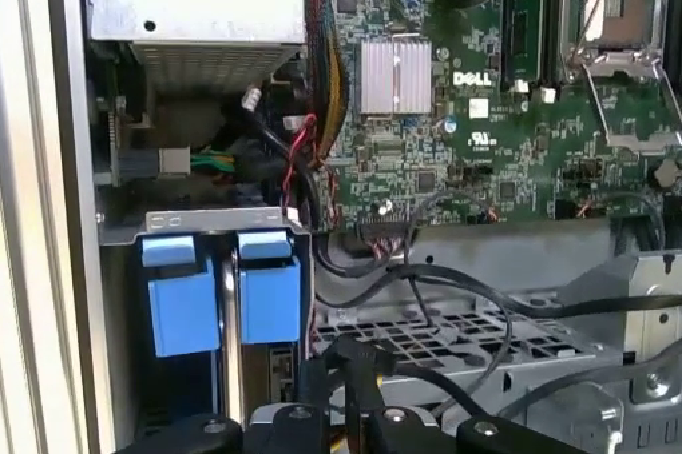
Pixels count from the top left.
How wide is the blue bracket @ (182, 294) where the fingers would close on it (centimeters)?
Around 2.1 centimeters, I'd say.
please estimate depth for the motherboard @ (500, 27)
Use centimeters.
Around 33.0 centimeters.
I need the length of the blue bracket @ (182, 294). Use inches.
It measures roughly 1.6 inches.
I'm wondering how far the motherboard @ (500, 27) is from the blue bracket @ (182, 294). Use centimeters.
27.2 centimeters
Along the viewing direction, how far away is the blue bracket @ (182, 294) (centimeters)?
17.3 centimeters.
